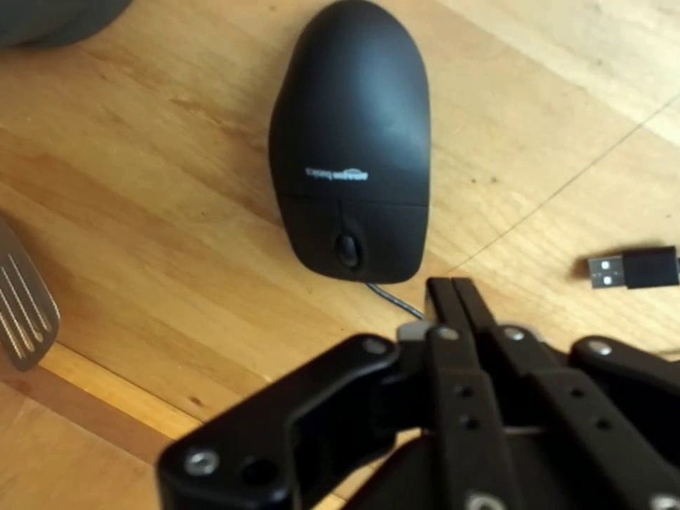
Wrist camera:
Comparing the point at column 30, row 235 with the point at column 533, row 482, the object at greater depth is the point at column 30, row 235.
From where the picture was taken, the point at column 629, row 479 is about 7 centimetres away.
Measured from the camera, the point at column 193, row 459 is 9 centimetres away.
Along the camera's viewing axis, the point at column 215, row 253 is 26 centimetres out.
